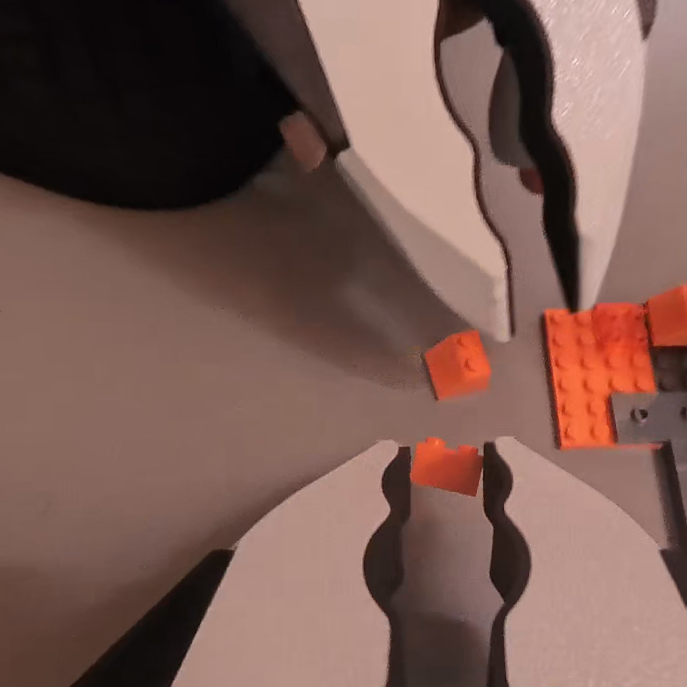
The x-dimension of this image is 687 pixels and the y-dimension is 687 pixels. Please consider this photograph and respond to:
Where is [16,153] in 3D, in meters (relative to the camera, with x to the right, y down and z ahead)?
(-0.098, -0.053, 0.230)

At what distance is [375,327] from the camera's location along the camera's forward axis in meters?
0.200

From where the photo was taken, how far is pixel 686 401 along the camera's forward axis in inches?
6.79

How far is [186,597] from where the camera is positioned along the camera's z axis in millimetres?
85

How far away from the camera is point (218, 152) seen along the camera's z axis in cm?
22.4

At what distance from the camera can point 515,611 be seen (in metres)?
0.074

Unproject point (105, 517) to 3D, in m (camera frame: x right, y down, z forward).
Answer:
(-0.063, 0.049, 0.173)

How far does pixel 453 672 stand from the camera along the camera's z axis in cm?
14.2

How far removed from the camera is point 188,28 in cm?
24.5

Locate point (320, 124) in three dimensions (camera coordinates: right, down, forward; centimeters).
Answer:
(-0.3, -4.0, 13.6)

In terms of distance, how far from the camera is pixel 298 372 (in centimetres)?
19.3

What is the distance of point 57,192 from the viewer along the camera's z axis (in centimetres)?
23.4
